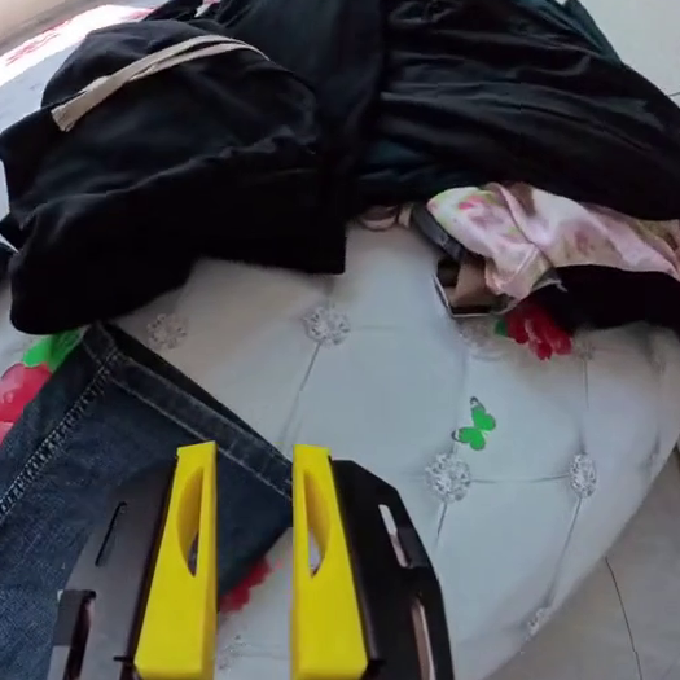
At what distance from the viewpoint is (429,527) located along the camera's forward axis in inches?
9.21

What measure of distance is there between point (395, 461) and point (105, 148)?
39.2 cm

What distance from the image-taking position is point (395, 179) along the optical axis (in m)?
0.326

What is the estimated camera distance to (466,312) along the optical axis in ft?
1.035

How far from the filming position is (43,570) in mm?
166

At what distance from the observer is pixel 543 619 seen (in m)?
0.220

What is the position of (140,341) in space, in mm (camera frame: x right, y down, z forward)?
(-161, -6, 271)

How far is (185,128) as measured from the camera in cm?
31.7

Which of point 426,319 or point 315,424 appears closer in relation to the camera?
point 315,424

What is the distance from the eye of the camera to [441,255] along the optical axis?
0.355m

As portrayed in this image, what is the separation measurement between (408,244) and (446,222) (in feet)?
0.170

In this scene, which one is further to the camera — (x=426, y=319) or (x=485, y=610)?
(x=426, y=319)

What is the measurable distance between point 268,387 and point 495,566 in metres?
0.217

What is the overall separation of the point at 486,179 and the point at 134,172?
0.315 meters

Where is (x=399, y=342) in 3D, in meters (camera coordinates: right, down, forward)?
(0.048, 0.001, 0.302)

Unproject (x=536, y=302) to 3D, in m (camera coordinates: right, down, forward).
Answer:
(0.195, -0.047, 0.351)

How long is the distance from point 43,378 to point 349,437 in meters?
0.266

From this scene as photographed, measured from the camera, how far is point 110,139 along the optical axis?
0.993 ft

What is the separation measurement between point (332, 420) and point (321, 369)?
40mm

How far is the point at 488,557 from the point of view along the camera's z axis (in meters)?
0.230

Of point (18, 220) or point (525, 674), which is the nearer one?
point (525, 674)
